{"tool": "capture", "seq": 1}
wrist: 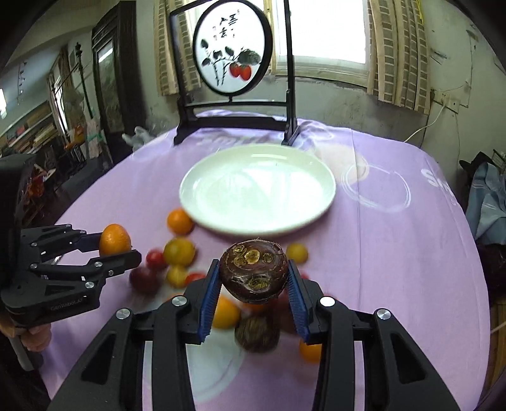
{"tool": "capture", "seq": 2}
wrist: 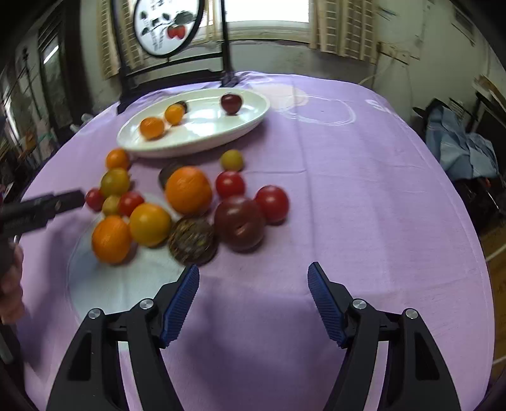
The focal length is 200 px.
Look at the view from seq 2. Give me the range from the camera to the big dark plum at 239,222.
136 mm
